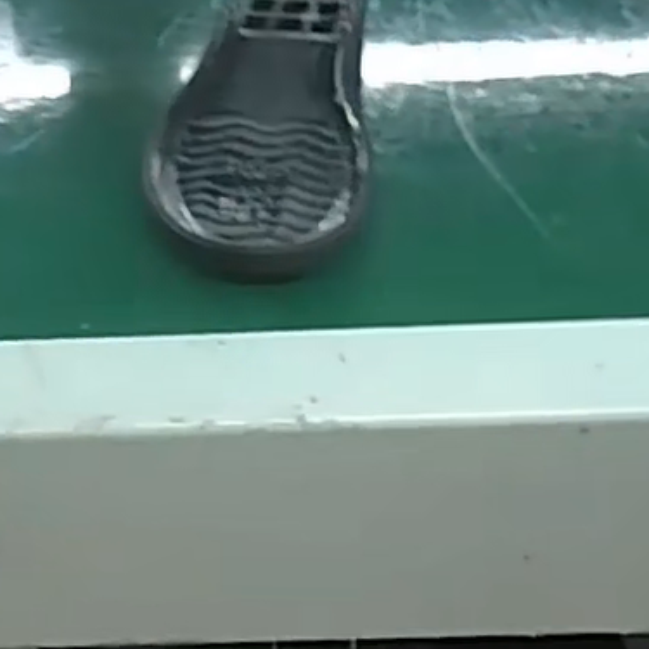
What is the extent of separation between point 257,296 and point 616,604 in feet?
0.447

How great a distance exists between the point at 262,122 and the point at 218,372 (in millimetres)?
155

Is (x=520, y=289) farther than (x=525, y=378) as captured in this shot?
Yes

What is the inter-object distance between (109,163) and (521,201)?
14.4 centimetres

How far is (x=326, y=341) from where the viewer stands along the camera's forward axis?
296mm

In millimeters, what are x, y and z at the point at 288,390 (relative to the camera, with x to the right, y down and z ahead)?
(-9, 16, 280)

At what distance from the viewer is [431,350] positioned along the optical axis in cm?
29.6

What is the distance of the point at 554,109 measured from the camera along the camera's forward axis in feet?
1.461

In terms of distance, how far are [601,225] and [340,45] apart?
136mm

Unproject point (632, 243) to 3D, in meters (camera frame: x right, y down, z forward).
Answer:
(0.097, -0.026, 0.365)

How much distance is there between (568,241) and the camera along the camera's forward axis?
36.4 cm

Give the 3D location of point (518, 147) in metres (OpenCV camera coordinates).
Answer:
(0.071, -0.066, 0.416)

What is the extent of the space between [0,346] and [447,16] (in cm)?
32.4

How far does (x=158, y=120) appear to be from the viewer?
410 mm

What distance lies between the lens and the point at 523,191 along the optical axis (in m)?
0.386

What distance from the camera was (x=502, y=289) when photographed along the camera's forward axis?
35.1cm

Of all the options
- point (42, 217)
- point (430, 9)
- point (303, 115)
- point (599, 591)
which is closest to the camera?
point (599, 591)

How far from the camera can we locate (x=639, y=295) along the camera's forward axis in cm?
34.6

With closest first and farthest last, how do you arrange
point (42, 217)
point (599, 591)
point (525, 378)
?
1. point (525, 378)
2. point (599, 591)
3. point (42, 217)

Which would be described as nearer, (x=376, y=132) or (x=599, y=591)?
(x=599, y=591)

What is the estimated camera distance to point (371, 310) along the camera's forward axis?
34.6 centimetres

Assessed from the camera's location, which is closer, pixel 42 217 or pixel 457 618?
pixel 457 618

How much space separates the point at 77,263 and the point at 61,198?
3.5 centimetres
